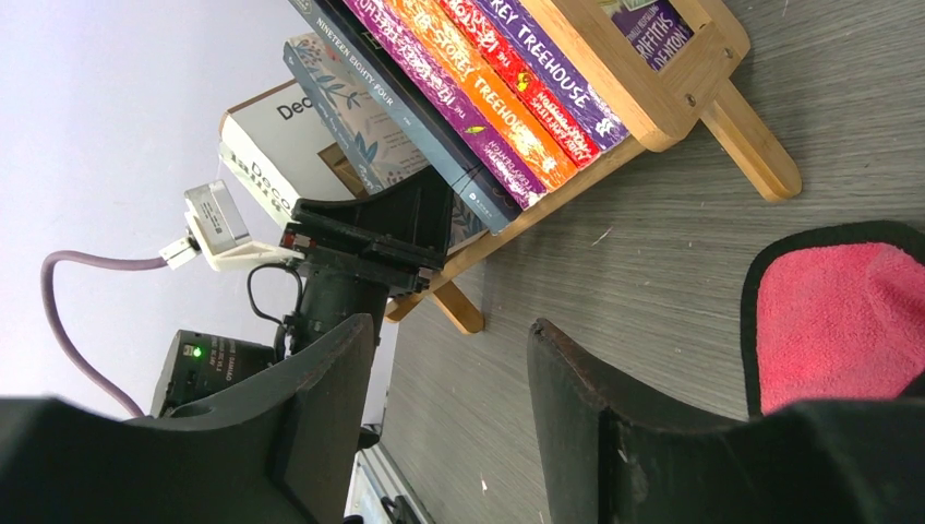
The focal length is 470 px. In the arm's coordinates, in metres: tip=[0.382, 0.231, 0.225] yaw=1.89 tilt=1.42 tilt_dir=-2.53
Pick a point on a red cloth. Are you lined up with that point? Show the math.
Red cloth: pixel (839, 292)
Where the gripper would land if lowered vertically: (801, 370)
Gap right in the image ≈ 0.027 m
Gap up in the image ≈ 0.034 m
Image right, in the arm's axes = (cos(yaw), sin(yaw)) = (cos(1.89), sin(1.89)) = (-0.314, 0.949)
Image up, in the arm's axes = (-sin(yaw), cos(yaw)) = (-0.949, -0.314)
Move = gap right · image right + gap up · image up = 0.027 · (-0.314, 0.949) + 0.034 · (-0.949, -0.314) = (-0.041, 0.015) m
New position = tip + move = (0.382, 0.231) + (-0.041, 0.015) = (0.341, 0.246) m
Length of the move = √((-0.041)² + 0.015²) = 0.044 m
Lined up (within 0.02 m)? 0.044 ≥ 0.02, so no
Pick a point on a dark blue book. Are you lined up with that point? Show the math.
Dark blue book: pixel (403, 92)
Where the gripper would land if lowered vertically: (801, 370)
Gap right in the image ≈ -0.084 m
Gap up in the image ≈ 0.164 m
Image right, in the arm's axes = (cos(yaw), sin(yaw)) = (cos(1.89), sin(1.89)) = (-0.314, 0.949)
Image up, in the arm's axes = (-sin(yaw), cos(yaw)) = (-0.949, -0.314)
Move = gap right · image right + gap up · image up = -0.084 · (-0.314, 0.949) + 0.164 · (-0.949, -0.314) = (-0.129, -0.131) m
New position = tip + move = (0.382, 0.231) + (-0.129, -0.131) = (0.253, 0.100) m
Length of the move = √((-0.129)² + (-0.131)²) = 0.184 m
Lined up (within 0.02 m)? 0.184 ≥ 0.02, so no
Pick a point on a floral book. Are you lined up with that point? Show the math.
Floral book: pixel (383, 155)
Where the gripper would land if lowered vertically: (801, 370)
Gap right in the image ≈ -0.155 m
Gap up in the image ≈ 0.165 m
Image right, in the arm's axes = (cos(yaw), sin(yaw)) = (cos(1.89), sin(1.89)) = (-0.314, 0.949)
Image up, in the arm's axes = (-sin(yaw), cos(yaw)) = (-0.949, -0.314)
Move = gap right · image right + gap up · image up = -0.155 · (-0.314, 0.949) + 0.165 · (-0.949, -0.314) = (-0.108, -0.199) m
New position = tip + move = (0.382, 0.231) + (-0.108, -0.199) = (0.274, 0.032) m
Length of the move = √((-0.108)² + (-0.199)²) = 0.226 m
Lined up (within 0.02 m)? 0.226 ≥ 0.02, so no
